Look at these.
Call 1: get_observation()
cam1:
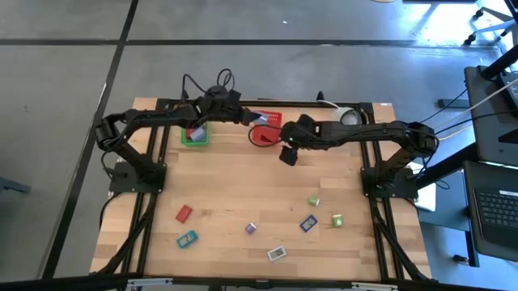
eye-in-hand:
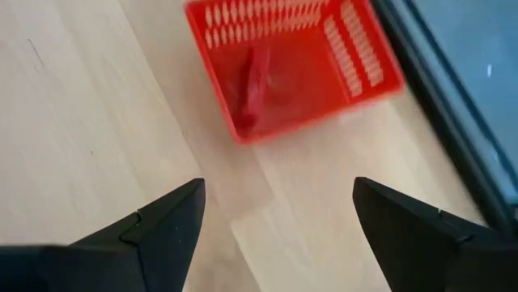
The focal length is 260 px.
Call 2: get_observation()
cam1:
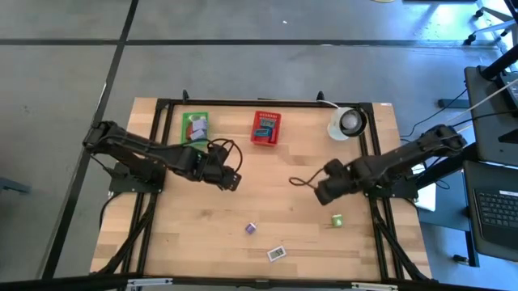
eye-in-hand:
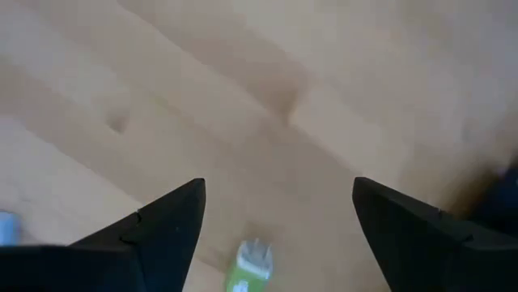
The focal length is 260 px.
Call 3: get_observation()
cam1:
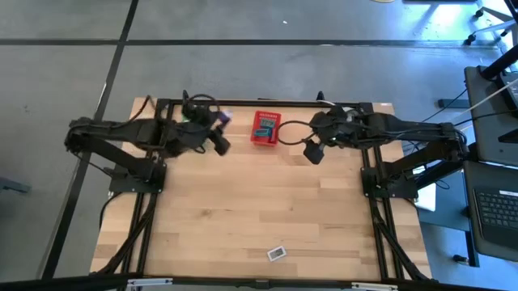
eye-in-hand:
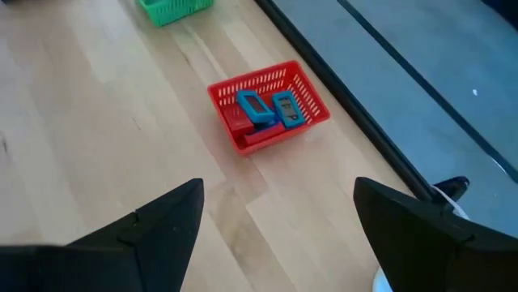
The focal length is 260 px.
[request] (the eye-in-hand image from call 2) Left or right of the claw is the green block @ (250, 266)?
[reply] left
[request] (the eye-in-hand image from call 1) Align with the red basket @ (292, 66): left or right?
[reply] right
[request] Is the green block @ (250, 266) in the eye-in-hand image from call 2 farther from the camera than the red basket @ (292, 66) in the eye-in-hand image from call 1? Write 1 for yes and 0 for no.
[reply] 0
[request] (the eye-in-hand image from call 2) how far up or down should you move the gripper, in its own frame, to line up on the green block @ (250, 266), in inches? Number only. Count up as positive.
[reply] -4.7
